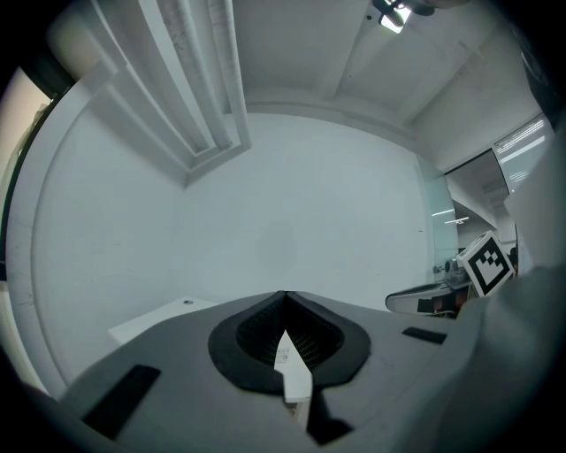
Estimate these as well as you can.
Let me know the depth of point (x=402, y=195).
It's 42.8 inches away.
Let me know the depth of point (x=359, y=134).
It's 47.1 inches away.
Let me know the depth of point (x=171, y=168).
It's 30.6 inches away.
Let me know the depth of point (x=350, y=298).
It's 34.7 inches away.
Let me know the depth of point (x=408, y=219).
It's 41.0 inches away.
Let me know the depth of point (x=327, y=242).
It's 37.5 inches away.
